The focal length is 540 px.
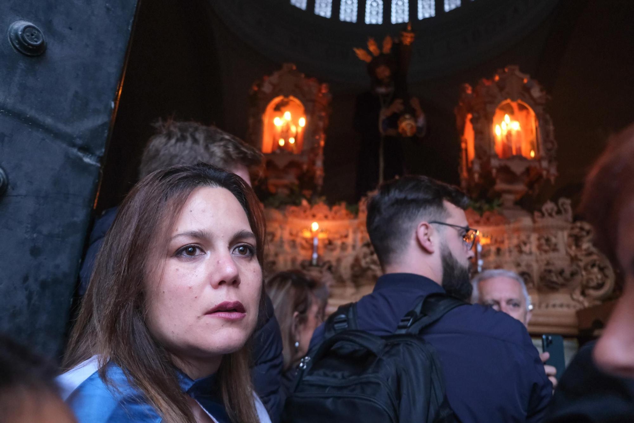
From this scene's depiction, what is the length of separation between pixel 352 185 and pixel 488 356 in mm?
8909

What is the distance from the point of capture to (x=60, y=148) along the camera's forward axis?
133cm

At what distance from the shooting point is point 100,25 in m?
1.44

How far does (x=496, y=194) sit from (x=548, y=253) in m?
1.37

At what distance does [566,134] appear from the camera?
9086 millimetres

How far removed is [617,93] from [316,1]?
6136mm

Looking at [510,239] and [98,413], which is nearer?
[98,413]

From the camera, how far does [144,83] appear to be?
16.0 ft

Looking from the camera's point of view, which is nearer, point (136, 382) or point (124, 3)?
point (136, 382)

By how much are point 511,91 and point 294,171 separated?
9.76ft

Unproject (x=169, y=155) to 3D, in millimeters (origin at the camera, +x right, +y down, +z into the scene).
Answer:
(-529, -203, 1926)

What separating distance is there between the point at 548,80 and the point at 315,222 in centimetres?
604

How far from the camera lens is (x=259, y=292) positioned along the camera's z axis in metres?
1.23

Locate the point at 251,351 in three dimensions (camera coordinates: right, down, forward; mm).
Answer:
(-175, 375, 1443)

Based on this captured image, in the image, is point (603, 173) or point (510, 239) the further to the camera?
point (510, 239)

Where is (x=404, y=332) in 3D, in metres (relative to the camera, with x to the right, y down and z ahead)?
(0.25, 0.34, 1.52)

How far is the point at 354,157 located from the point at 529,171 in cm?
469

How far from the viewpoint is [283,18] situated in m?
10.2

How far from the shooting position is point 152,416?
100 centimetres

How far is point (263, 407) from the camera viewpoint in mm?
1462

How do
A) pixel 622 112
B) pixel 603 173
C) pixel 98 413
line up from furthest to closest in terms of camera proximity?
pixel 622 112
pixel 98 413
pixel 603 173

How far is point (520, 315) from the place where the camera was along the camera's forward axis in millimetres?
2779

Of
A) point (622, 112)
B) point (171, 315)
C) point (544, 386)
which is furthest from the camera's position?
point (622, 112)
